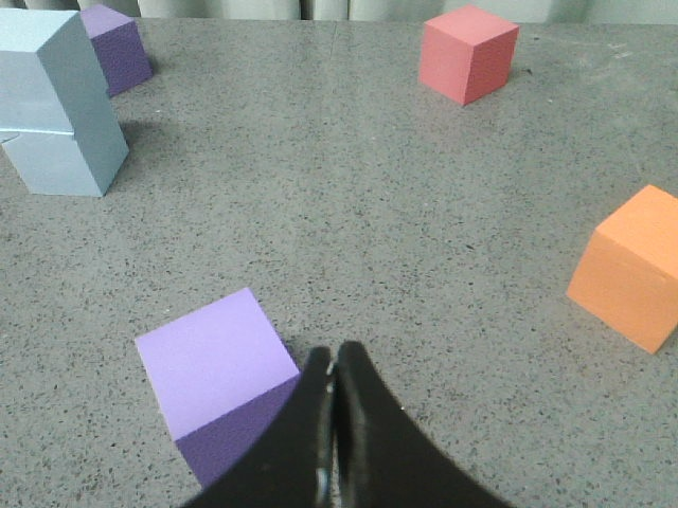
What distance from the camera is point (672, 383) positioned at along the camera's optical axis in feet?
0.98

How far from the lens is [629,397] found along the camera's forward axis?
29.3 cm

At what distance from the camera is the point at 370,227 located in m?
0.39

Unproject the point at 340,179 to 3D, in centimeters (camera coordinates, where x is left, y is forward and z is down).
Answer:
(-0.4, 42.6, -5.1)

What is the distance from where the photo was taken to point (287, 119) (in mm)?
487

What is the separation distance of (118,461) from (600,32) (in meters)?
0.62

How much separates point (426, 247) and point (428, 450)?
30.4cm

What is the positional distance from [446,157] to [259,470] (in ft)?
1.31

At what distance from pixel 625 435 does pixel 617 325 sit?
0.07m

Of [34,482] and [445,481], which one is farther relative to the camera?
[34,482]

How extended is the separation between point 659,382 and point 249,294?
0.24 m

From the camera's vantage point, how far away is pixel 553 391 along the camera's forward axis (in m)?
0.30

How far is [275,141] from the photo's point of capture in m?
0.46

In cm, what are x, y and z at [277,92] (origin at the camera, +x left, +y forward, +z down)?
(5.8, 51.8, -14.8)

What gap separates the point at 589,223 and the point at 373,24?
36.0cm

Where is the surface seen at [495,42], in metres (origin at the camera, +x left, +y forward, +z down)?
(-0.141, 0.466, -0.177)

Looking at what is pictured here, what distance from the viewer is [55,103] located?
1.172 ft

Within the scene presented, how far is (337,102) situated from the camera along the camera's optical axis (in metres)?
0.50

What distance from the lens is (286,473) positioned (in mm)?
69

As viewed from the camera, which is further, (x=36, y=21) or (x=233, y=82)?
(x=233, y=82)

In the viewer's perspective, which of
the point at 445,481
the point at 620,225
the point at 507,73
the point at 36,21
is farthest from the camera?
the point at 507,73

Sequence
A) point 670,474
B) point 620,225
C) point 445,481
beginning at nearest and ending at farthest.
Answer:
point 445,481, point 670,474, point 620,225

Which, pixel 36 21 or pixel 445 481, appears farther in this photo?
pixel 36 21
